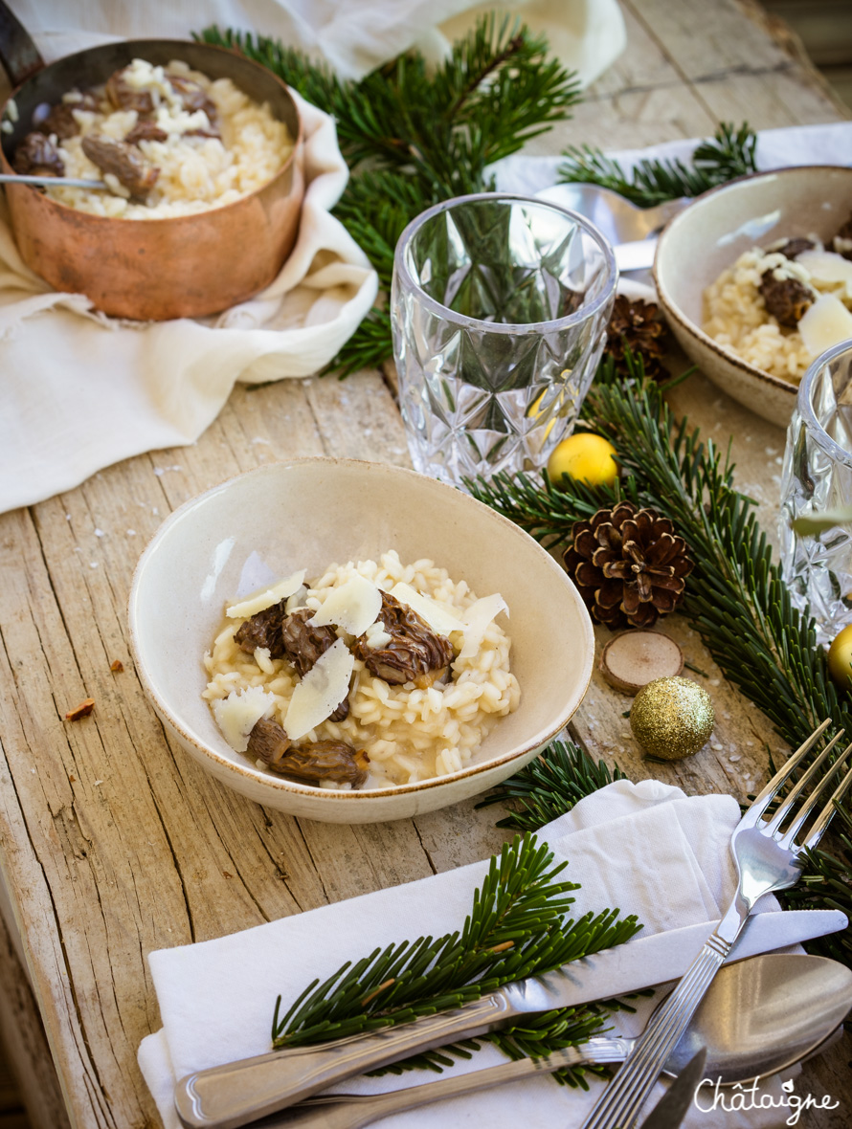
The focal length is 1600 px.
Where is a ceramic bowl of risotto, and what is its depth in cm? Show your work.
Position in the image: (393, 654)
Edges: (132, 604), (590, 675)
Size in the image = √((590 - 132)² + (675 - 604)²) = 463 px
True size ≈ 17.6 cm
Depth = focal length · true size / size in the image = 1600 · 17.6 / 463 = 60.8 cm
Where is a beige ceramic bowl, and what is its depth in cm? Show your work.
Position in the image: (344, 533)
Edges: (133, 581), (591, 645)
Size in the image = √((591 - 133)² + (645 - 581)²) = 462 px
True size ≈ 18.1 cm
Depth = focal length · true size / size in the image = 1600 · 18.1 / 462 = 62.7 cm
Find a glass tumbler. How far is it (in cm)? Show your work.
Position in the image: (495, 330)
Edges: (461, 485), (522, 196)
Size in the image = √((522 - 461)² + (485 - 196)²) = 295 px
True size ≈ 12.9 cm
Depth = focal length · true size / size in the image = 1600 · 12.9 / 295 = 70.0 cm
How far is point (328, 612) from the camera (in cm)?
59.4
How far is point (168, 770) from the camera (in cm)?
62.2
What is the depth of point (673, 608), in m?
0.66
